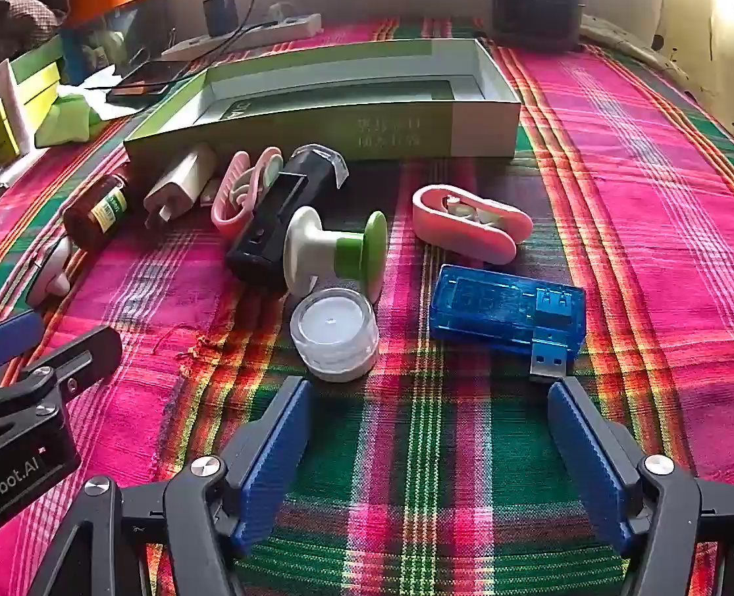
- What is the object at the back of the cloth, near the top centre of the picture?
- It is a shallow open box.
- Tell me how far into the scene the plaid cloth at 694,169 sits, measured from the camera. (in centimetres)
- 19 centimeters.
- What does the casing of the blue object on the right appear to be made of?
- The casing appears to be made of translucent plastic.
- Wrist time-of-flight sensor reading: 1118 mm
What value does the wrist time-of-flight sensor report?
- The wrist time-of-flight sensor reports 1118 mm.
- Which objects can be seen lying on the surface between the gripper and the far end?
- Blue USB device, round container, pink clips, spool-shaped object, black device, brown bottle, box.
- Can you tell how much farther the camera is from the open box at 324,116 than from pixel 446,379, in centimetres?
- 7 centimeters.
- how far away is pixel 598,543 from the camera in this shot
(in centimetres)
- 8 centimeters.
